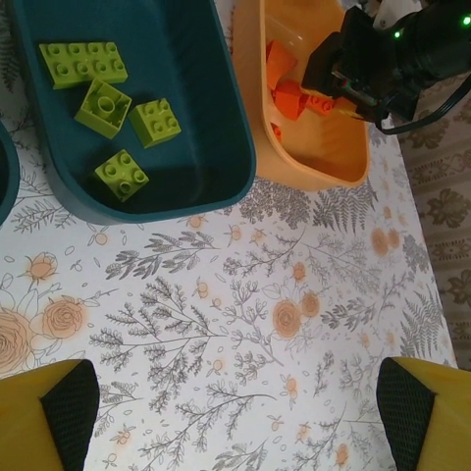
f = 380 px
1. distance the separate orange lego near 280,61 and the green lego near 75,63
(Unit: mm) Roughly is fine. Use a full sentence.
The distance from the separate orange lego near 280,61 to the green lego near 75,63 is 226 mm.
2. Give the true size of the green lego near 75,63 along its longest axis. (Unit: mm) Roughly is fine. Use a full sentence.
Physically, the green lego near 75,63 is about 59 mm in length.
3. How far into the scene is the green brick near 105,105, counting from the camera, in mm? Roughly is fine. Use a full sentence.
The z-distance from the camera to the green brick near 105,105 is 300 mm.
